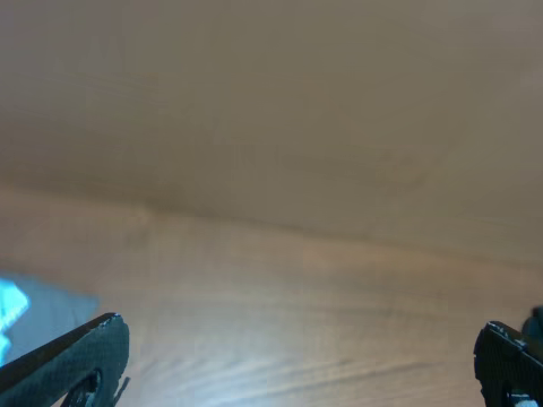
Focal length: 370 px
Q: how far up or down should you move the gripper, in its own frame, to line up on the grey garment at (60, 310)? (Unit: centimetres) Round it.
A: 23 cm down
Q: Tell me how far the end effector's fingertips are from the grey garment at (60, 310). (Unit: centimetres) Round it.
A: Approximately 45 cm
